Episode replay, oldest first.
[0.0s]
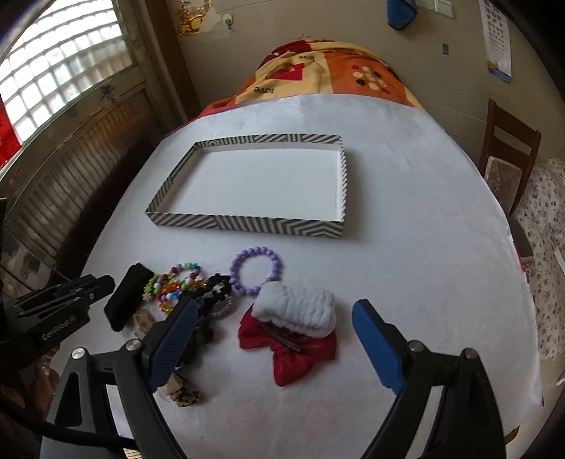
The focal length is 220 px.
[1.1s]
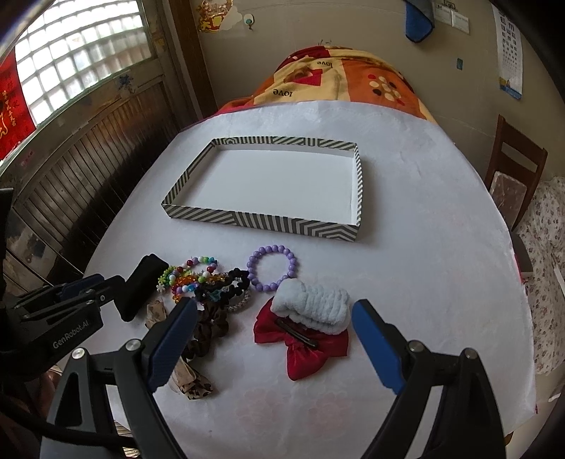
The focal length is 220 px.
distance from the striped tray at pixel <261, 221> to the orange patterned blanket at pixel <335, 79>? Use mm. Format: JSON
{"estimate_mm": 509}
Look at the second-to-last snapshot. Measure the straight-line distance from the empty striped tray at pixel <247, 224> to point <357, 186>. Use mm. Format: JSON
{"estimate_mm": 196}
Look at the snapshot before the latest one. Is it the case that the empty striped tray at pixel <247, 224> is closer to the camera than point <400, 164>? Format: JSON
{"estimate": true}
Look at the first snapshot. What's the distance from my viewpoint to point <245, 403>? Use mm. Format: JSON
{"estimate_mm": 187}
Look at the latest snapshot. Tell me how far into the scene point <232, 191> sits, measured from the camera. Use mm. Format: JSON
{"estimate_mm": 389}
